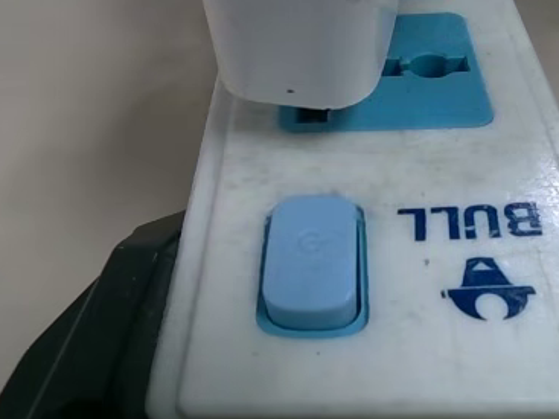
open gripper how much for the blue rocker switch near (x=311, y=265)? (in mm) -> 11 millimetres.
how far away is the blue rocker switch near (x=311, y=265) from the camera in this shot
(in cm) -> 6.6 centimetres.
